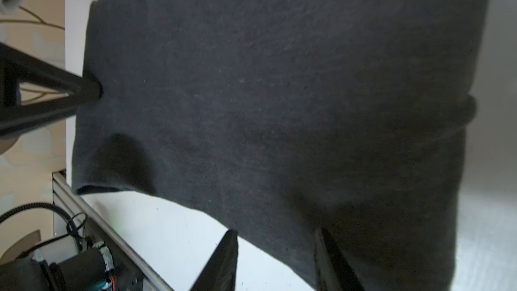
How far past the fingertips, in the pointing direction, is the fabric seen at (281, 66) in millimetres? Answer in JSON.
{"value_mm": 43}
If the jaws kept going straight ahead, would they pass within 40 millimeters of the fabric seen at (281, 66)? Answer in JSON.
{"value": false}
